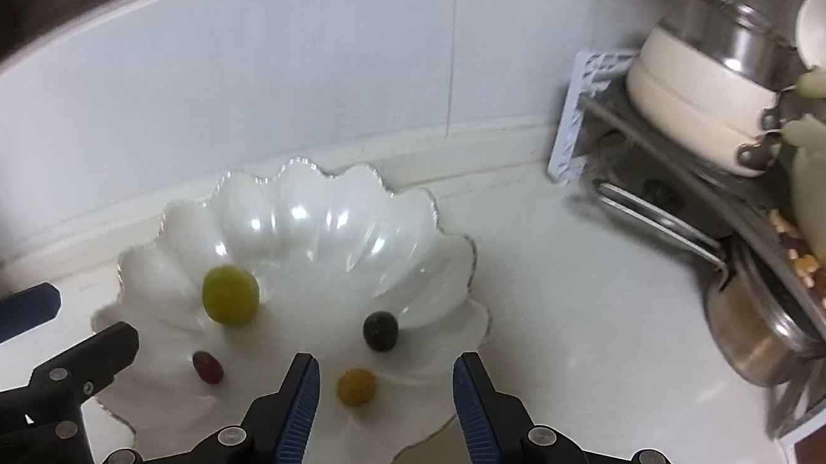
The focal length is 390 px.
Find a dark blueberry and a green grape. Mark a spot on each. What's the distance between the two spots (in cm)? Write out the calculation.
Dark blueberry: pixel (381, 331), depth ≈ 27.2 cm
Green grape: pixel (230, 295), depth ≈ 27.4 cm
Difference across the image ≈ 11.6 cm
Depth difference = 27.4 − 27.2 = 0.2 cm
Straight-line distance = √(difference across the image² + depth difference²) = √(11.6² + 0.2²) = 11.6 cm
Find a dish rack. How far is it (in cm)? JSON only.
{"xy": [695, 179], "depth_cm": 23.5}
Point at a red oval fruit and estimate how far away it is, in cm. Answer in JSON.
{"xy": [208, 368], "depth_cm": 25.8}
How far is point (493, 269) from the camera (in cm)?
34.5
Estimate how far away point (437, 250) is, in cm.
28.8
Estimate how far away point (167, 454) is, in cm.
18.4
